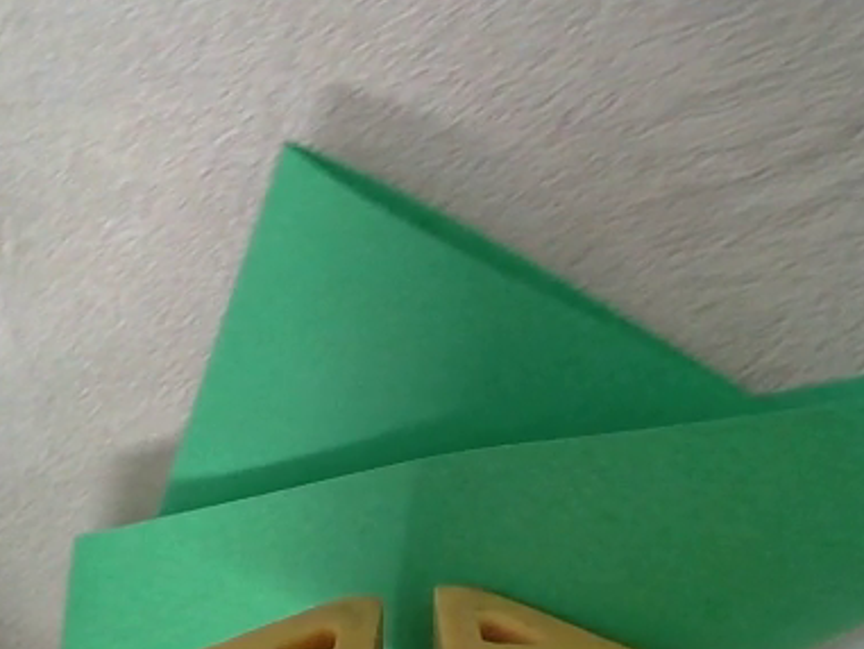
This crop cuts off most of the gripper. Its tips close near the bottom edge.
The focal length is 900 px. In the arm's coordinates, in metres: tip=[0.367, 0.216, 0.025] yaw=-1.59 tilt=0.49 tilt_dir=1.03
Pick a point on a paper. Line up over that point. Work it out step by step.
Paper: at (422, 416)
Where the gripper would land: (412, 631)
Error right in the image ≈ -0.001 m
Error up in the image ≈ 0.023 m
Image right, in the arm's axes = (cos(yaw), sin(yaw)) = (cos(-1.59), sin(-1.59)) = (-0.019, -1.000)
Image up, in the arm's axes = (-sin(yaw), cos(yaw)) = (1.000, -0.019)
Move = error right * image right + error up * image up = -0.001 * (-0.019, -1.000) + 0.023 * (1.000, -0.019) = (0.023, 0.001) m
Goal = tip + move = (0.367, 0.216) + (0.023, 0.001) = (0.390, 0.217) m
Length of the move = sqrt(0.023^2 + 0.001^2) = 0.023 m
Lined up before moving (within 0.02 m)? 0.023 >= 0.02, so no
